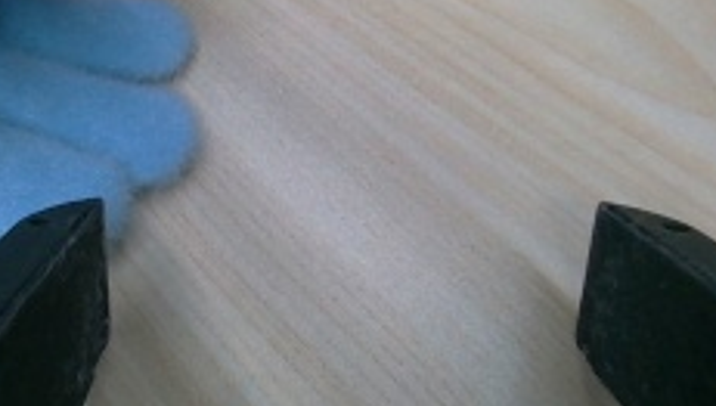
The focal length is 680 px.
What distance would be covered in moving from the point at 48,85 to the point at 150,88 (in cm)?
1.9

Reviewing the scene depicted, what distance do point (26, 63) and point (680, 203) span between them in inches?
4.78

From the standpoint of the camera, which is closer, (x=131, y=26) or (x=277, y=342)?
(x=277, y=342)

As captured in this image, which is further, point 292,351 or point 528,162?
point 528,162

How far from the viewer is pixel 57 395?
0.232 ft

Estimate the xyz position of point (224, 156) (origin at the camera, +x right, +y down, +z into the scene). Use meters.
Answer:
(-0.024, -0.008, 0.120)

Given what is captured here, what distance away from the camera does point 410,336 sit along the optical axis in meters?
0.108

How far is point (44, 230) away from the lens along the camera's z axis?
7.5 cm

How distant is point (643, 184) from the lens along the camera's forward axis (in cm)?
12.5

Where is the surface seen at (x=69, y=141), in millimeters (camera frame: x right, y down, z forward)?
(-51, -11, 115)

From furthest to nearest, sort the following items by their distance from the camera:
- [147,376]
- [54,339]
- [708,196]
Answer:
[708,196], [147,376], [54,339]

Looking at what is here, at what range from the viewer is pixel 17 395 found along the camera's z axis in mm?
62

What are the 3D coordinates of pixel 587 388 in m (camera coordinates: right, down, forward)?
(0.034, 0.028, 0.107)

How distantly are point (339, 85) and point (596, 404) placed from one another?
0.229 ft

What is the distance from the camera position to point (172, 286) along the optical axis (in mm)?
108

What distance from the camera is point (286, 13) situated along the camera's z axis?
0.450ft

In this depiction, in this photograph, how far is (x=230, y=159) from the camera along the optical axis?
120 millimetres

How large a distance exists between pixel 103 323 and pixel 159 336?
1.1cm

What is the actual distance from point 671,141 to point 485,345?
55mm

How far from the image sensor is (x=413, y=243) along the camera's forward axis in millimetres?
115

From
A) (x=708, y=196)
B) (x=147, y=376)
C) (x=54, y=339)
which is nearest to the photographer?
(x=54, y=339)

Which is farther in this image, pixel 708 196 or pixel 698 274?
pixel 708 196
